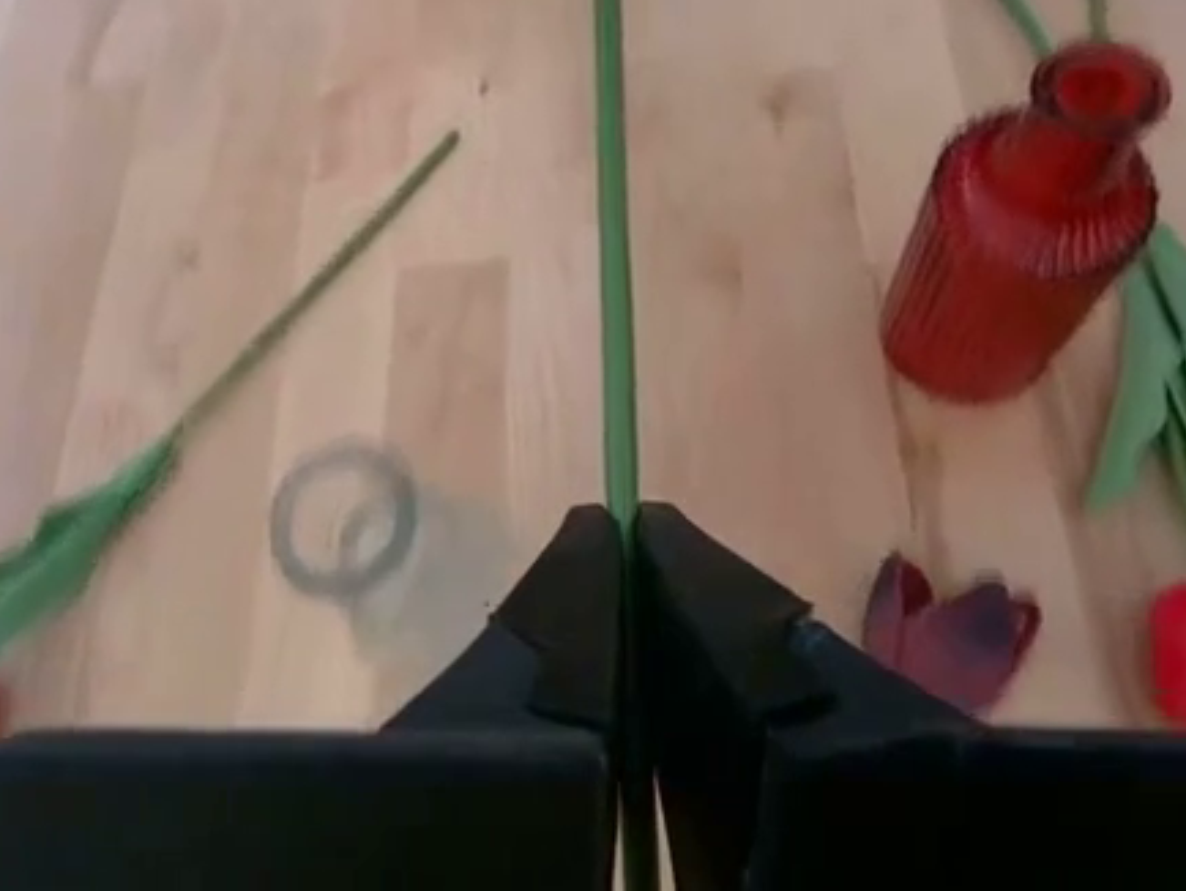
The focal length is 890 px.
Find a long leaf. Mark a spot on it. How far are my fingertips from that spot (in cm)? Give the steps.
Where the fingertips would meet: pixel (622, 563), depth ~ 11.0 cm
Long leaf: pixel (1149, 340), depth ~ 29.1 cm
Ahead = object depth - fingertip depth = 29.1 - 11.0 = 18.1 cm
Right of the fingertips ~ 19.2 cm
Down from the fingertips ~ -4.2 cm
Straight-line distance = sqrt(ahead**2 + right**2 + down**2) = sqrt(18.1**2 + 19.2**2 + (-4.2)**2) = 26.7 cm
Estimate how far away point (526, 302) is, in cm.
35.6
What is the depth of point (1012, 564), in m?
0.286
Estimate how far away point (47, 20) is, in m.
0.474
